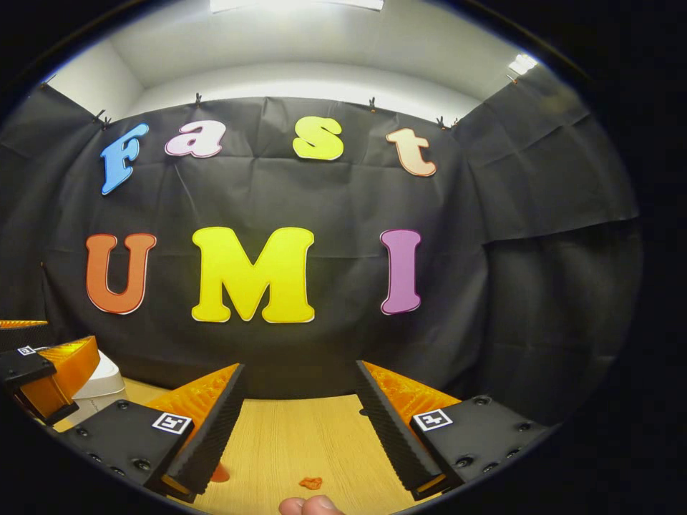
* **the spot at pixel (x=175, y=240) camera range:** 21.8 inches.
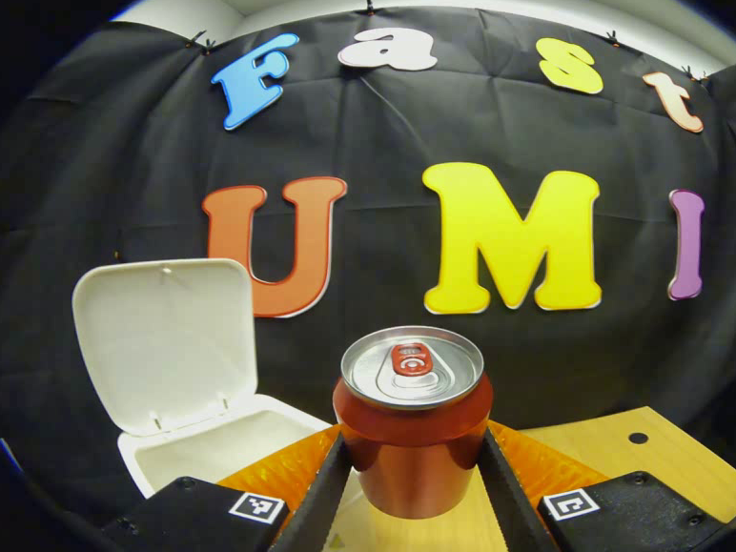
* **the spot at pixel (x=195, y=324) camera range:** 10.1 inches.
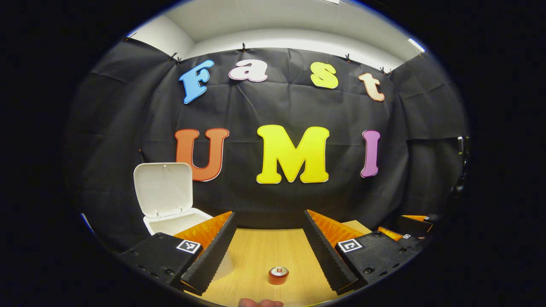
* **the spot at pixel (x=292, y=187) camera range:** 23.1 inches.
